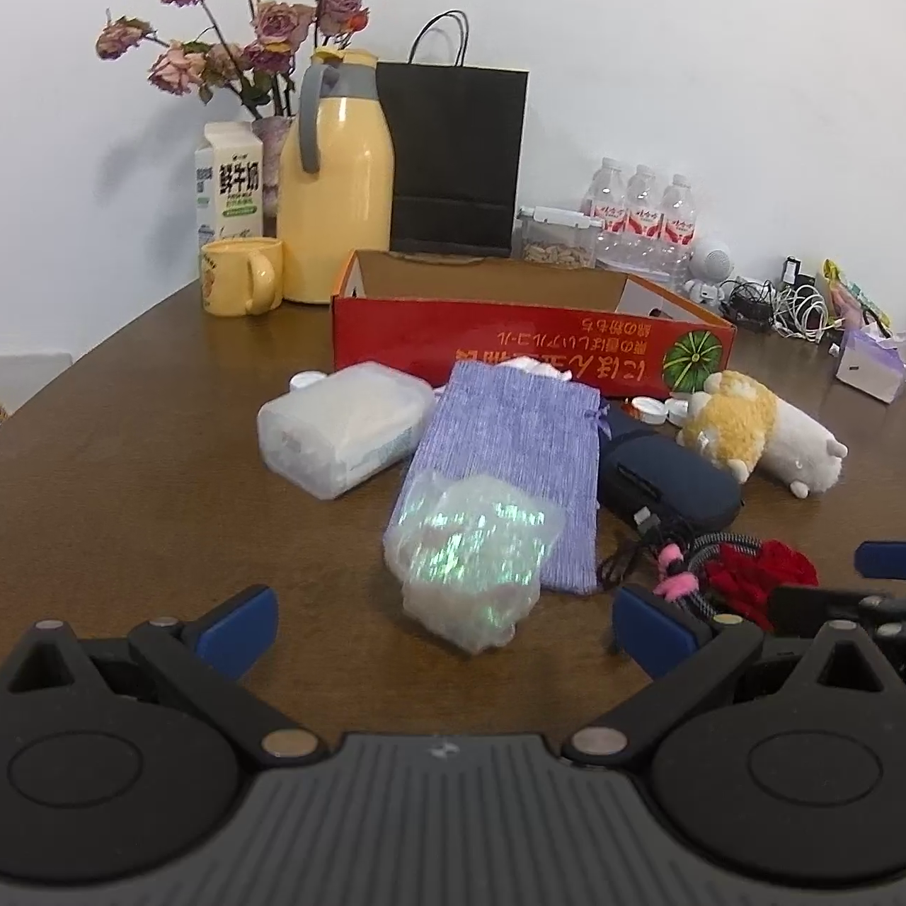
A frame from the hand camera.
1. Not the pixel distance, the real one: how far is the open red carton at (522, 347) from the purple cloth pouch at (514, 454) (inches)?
5.0 in.
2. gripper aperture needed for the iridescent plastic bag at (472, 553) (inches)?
2.2 in.
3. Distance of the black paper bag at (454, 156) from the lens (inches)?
25.2 in.
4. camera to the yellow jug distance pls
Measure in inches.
20.9 in.
